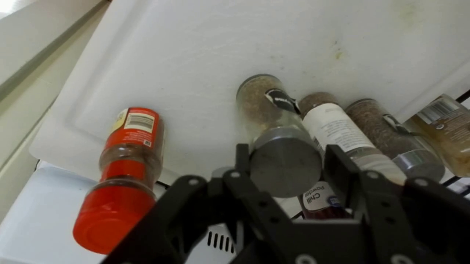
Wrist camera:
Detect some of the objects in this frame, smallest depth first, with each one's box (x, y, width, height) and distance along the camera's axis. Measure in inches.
1. plastic jar: [236, 74, 85, 124], 6.2 in
2. plastic jar: [73, 107, 91, 147], 7.2 in
3. plastic jar: [299, 92, 107, 93], 8.4 in
4. plastic jar: [346, 99, 99, 83], 8.4 in
5. red spice bottle: [298, 177, 53, 42], 9.8 in

